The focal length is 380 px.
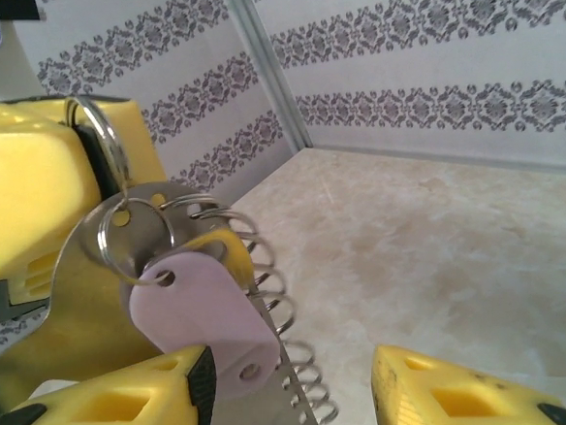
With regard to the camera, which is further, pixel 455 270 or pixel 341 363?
pixel 455 270

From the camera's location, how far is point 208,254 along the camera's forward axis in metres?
0.083

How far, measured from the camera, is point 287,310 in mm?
476

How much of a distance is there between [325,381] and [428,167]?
37.7cm

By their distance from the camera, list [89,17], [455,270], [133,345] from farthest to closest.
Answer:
[89,17] > [455,270] > [133,345]

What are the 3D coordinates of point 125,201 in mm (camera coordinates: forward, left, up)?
(77, 32, 2)

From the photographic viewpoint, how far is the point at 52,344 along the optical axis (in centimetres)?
7.9

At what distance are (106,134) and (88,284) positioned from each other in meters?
0.031

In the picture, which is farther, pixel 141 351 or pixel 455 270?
pixel 455 270

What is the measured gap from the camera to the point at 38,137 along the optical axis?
7.3 cm

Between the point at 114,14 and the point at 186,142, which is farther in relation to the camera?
the point at 186,142

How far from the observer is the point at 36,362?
0.079 m

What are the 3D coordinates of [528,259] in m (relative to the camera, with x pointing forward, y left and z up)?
(0.384, -0.254, -0.049)

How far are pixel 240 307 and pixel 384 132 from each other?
67.1 cm

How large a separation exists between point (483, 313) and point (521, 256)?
84mm

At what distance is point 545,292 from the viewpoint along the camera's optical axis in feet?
1.142

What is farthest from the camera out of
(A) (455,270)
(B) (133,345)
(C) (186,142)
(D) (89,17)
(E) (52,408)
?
(C) (186,142)

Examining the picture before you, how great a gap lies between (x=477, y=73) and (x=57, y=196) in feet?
1.841

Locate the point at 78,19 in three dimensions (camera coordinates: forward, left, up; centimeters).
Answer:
(61.9, 32.8, 30.9)

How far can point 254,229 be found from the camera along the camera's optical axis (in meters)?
0.652

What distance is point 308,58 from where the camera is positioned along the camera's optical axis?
737 millimetres

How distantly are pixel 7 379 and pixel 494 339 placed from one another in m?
0.364

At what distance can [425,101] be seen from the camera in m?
0.596
